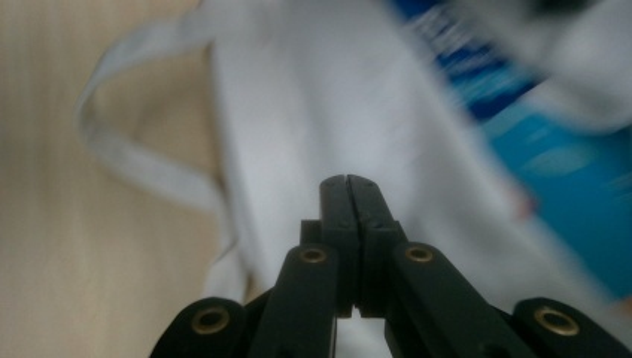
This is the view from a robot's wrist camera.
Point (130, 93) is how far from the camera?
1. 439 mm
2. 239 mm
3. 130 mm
2

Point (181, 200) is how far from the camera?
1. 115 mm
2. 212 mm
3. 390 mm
2

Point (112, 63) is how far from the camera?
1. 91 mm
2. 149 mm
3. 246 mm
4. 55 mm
3

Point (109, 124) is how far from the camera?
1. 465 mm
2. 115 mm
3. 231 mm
3

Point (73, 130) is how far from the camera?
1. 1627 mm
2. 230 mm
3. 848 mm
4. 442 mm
2

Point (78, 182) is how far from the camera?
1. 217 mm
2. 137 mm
1

